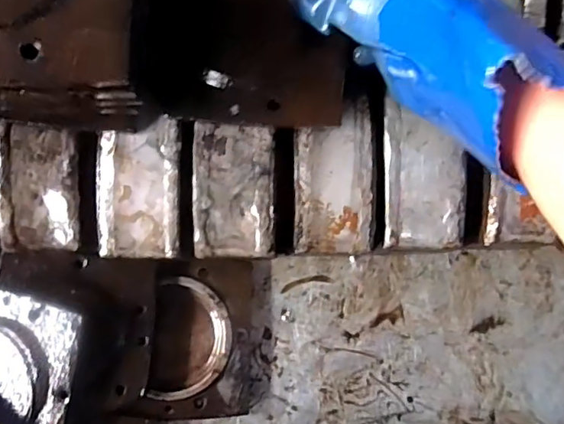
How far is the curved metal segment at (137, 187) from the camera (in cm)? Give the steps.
Edges: (161, 117), (158, 257)
Real size ≈ 10.4 cm
Apparent size = sqrt((161 - 158)^2 + (257 - 117)^2) = 140 px
Focal length ≈ 540 px
Depth = focal length * real size / apparent size = 540 * 10.4 / 140 = 40.1 cm
